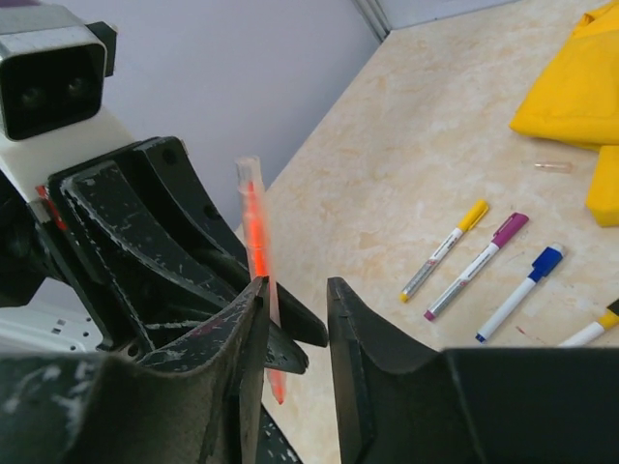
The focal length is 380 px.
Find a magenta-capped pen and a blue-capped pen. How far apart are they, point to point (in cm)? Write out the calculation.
Magenta-capped pen: at (515, 222), depth ≈ 36.9 cm
Blue-capped pen: at (551, 256), depth ≈ 32.6 cm
Gap in the image plane ≈ 3.2 cm
Depth gap = 36.9 − 32.6 = 4.3 cm
Straight-line distance = √(gap in the image plane² + depth gap²) = √(3.2² + 4.3²) = 5.4 cm
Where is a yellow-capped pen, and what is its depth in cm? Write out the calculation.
Pixel: (480, 208)
Opposite edges: (400, 299), (486, 202)
Apparent span = √((486 − 400)² + (299 − 202)²) = 130 px
Real span ≈ 14.0 cm
Distance = focal length × real span / apparent span = 380 × 14.0 / 130 = 40.9 cm
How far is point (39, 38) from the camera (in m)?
0.13
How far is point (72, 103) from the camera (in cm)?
16.0
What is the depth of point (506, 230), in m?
0.37
